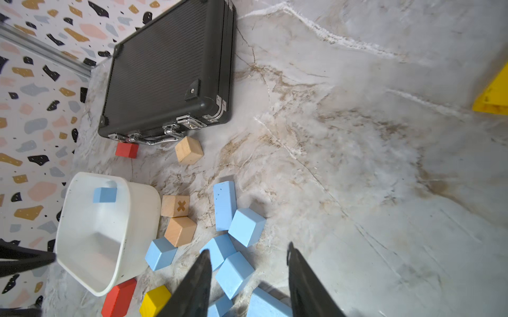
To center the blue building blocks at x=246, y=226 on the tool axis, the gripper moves 0.2 in left and 2.9 in down.
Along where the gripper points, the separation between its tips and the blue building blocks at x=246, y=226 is 3.6 in.
